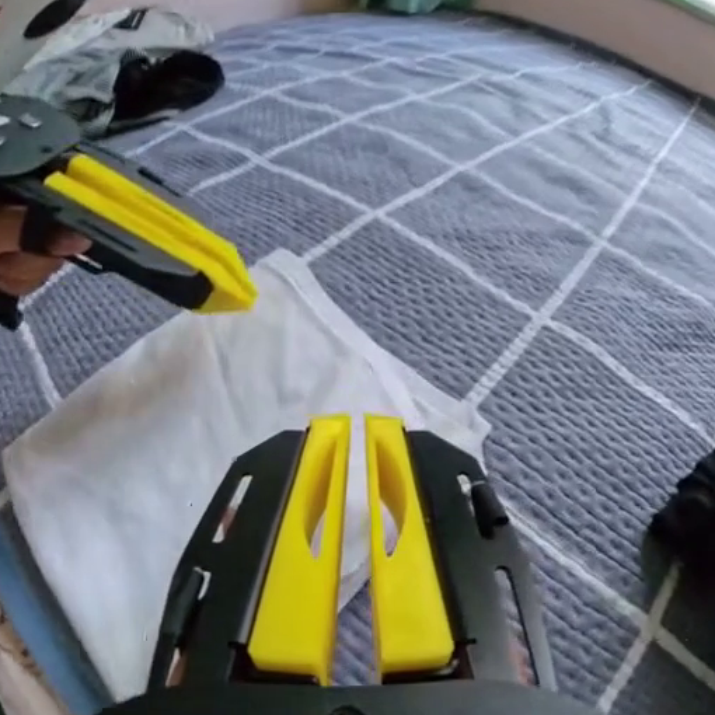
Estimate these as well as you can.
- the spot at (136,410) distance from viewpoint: 0.218 metres
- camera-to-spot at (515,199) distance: 0.367 metres
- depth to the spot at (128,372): 0.233 metres
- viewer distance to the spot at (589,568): 0.165 metres
